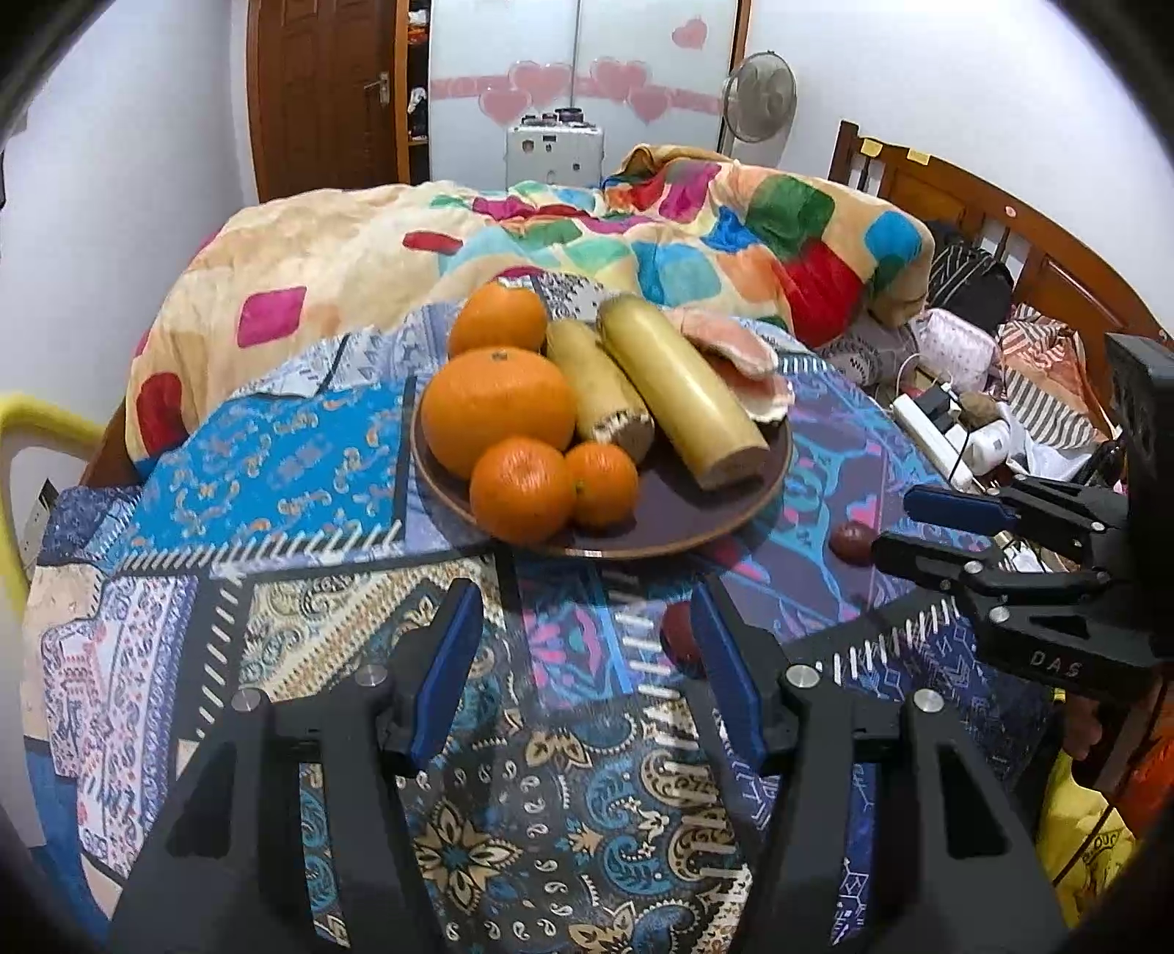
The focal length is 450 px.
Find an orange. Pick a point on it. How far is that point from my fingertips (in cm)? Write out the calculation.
Where the fingertips would meet: pixel (587, 591), depth ≈ 13.1 cm
Orange: pixel (519, 488), depth ≈ 14.6 cm
Ahead = object depth - fingertip depth = 14.6 - 13.1 = 1.5 cm
Right of the fingertips ≈ -2.2 cm
Down from the fingertips ≈ -3.0 cm
Distance = √(ahead² + right² + down²) = √(1.5² + (-2.2)² + (-3.0)²) = 4.0 cm
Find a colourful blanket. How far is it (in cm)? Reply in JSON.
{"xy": [344, 273], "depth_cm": 44.0}
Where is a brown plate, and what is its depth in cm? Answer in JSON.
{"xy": [674, 518], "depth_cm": 18.8}
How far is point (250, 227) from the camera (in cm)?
45.9
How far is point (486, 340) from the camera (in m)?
0.214
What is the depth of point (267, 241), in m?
0.459
